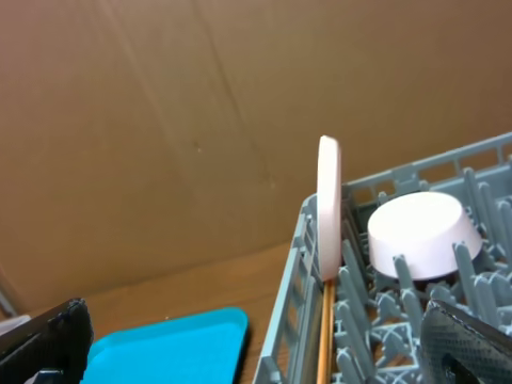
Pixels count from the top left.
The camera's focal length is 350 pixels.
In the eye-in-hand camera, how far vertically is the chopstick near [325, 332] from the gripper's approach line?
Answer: down 20.9 centimetres
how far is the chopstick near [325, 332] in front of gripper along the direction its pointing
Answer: roughly 19.2 centimetres
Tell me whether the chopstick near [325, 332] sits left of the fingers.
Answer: no
